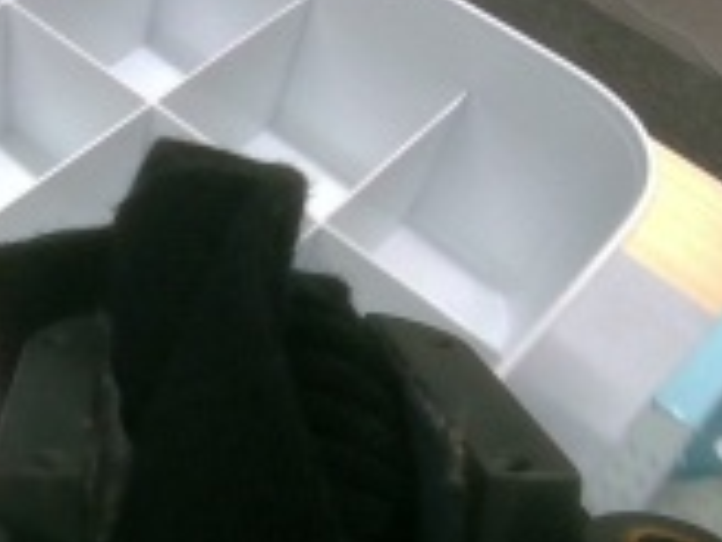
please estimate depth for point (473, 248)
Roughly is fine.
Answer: Point (473, 248) sits about 33 cm away.
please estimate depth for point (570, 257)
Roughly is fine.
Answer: Point (570, 257) sits about 30 cm away.
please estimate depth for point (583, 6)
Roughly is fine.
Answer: Point (583, 6) sits about 160 cm away.
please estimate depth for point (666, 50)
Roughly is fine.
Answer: Point (666, 50) sits about 158 cm away.
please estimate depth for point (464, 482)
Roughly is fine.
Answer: Point (464, 482) sits about 8 cm away.
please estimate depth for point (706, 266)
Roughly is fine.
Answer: Point (706, 266) sits about 39 cm away.
